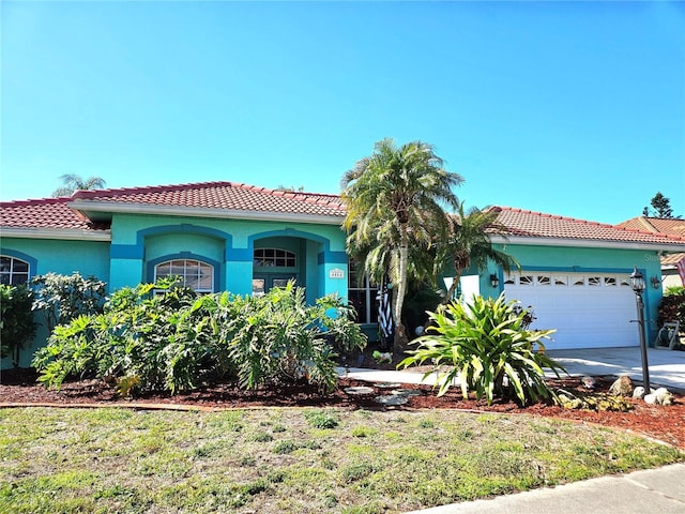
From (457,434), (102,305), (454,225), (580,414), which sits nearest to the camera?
(457,434)

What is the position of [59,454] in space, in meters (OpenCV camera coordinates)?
(-3.03, 2.11, 4.66)

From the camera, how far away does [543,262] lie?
580 inches

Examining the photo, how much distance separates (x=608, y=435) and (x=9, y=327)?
11.4 m

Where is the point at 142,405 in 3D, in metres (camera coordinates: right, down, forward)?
(-3.09, 2.30, 6.74)

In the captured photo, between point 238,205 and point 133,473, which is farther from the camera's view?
point 238,205

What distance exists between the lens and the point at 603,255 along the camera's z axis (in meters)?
15.6

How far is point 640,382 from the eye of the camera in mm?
8719

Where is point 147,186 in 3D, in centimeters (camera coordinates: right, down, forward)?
(-582, -209, 1297)

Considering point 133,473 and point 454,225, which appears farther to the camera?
point 454,225

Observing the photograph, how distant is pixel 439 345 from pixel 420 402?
122 centimetres

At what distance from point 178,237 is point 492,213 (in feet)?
29.5

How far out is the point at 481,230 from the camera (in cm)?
1216

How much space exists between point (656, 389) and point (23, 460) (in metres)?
9.80

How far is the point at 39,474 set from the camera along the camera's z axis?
161 inches

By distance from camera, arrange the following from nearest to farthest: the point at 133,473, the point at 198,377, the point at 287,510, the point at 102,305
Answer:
the point at 287,510 < the point at 133,473 < the point at 198,377 < the point at 102,305

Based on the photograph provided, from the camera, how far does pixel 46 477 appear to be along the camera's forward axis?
403 cm

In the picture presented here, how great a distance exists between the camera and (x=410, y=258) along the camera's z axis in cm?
1202

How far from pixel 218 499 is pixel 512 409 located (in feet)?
15.8

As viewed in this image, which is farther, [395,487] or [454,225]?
[454,225]

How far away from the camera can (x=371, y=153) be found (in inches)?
442

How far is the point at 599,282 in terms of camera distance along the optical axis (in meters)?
15.5

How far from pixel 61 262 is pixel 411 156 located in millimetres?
9372
